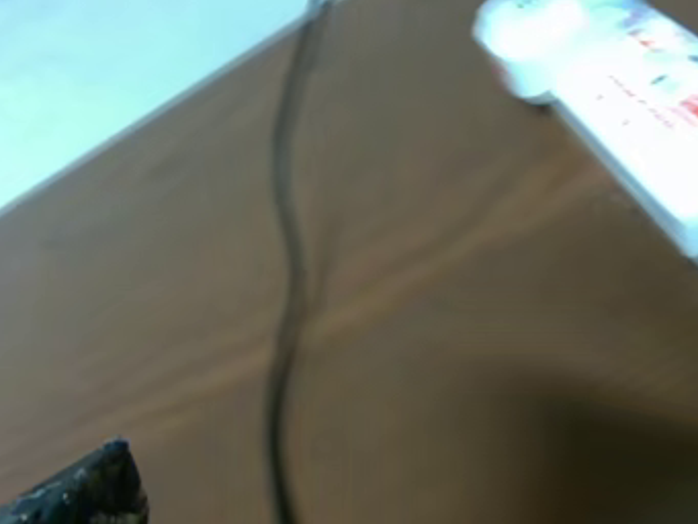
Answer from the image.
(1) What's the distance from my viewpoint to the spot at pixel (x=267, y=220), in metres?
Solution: Around 0.391 metres.
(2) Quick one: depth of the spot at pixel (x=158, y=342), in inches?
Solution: Around 14.6 inches.
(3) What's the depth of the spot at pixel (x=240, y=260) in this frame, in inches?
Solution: Around 14.9 inches.
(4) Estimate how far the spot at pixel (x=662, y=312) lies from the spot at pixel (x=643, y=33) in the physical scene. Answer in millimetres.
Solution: Around 132 millimetres.
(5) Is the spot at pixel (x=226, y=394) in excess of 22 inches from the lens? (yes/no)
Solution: No.
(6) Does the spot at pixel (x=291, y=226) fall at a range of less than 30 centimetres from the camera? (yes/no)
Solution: No.
